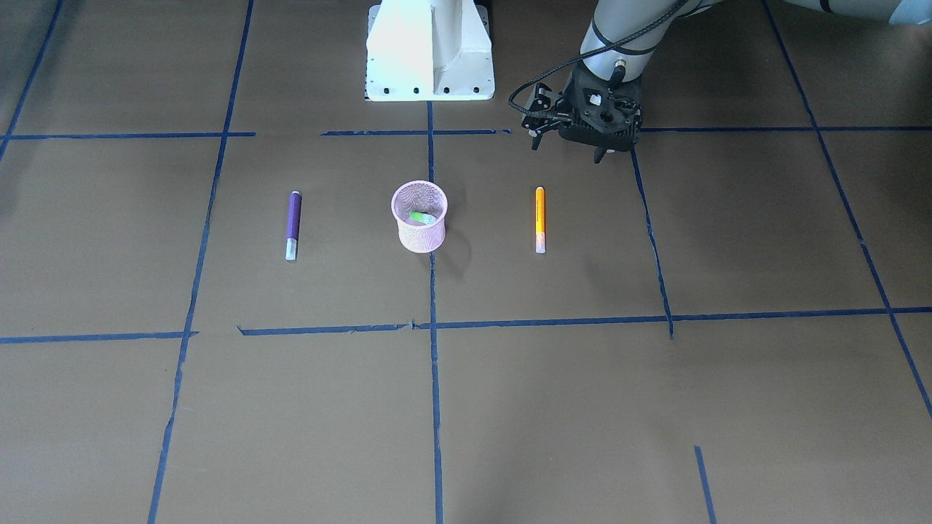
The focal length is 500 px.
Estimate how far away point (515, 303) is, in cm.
85.5
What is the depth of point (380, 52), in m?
1.057
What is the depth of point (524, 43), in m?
1.109
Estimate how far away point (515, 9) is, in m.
1.143
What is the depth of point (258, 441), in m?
0.749
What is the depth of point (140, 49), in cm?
105.0
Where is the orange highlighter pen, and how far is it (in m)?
(539, 195), 0.936 m
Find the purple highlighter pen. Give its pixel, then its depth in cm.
(294, 220), 89.2 cm
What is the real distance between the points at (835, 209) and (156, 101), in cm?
134.4
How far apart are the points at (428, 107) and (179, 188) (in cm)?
49.2
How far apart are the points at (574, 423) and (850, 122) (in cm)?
89.3
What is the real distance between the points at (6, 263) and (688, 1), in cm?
107.8
